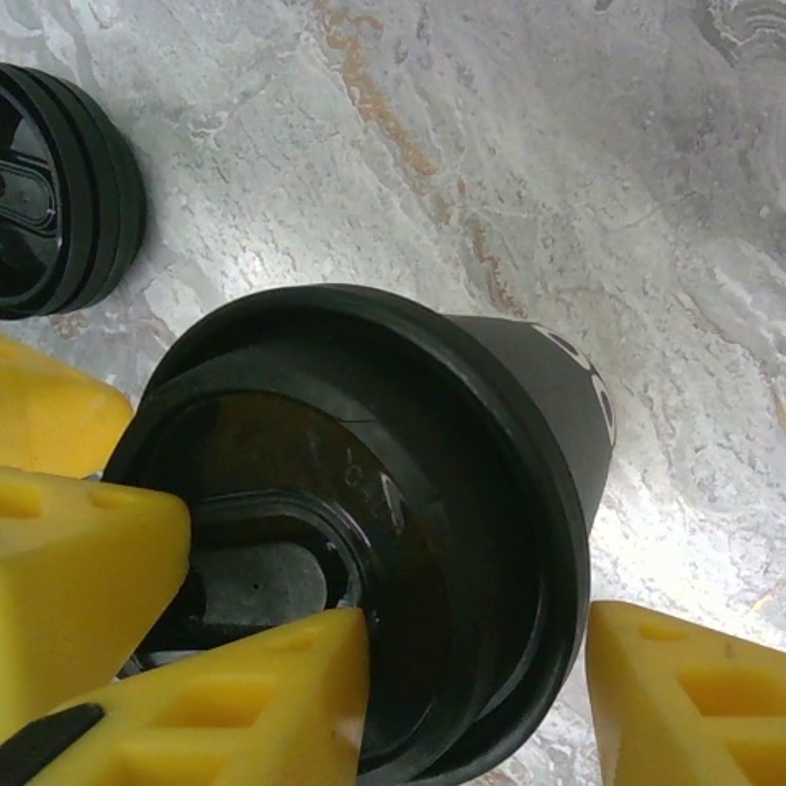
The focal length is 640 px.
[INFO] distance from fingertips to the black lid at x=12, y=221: 10 inches.
